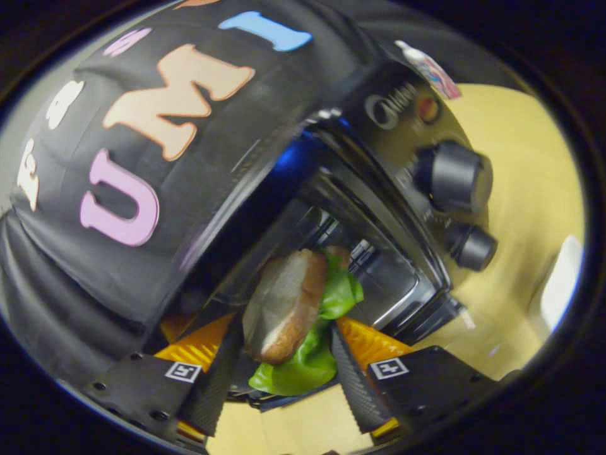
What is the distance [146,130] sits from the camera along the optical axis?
0.34 m

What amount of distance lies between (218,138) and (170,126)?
0.14m

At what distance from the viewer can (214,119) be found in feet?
1.28

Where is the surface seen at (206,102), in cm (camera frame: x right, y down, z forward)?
(-22.6, -35.9, 37.7)

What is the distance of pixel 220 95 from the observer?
0.38m

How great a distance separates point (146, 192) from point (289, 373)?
51.4 cm

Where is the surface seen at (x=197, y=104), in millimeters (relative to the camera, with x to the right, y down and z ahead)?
(-249, -352, 371)

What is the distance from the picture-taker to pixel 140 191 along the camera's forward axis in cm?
38.4

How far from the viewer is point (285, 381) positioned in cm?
9.2

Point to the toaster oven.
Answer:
[383,208]

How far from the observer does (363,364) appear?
7.7 cm

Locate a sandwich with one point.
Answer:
(285, 303)

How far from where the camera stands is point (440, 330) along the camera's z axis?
5.37 inches

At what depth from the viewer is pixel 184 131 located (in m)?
0.38
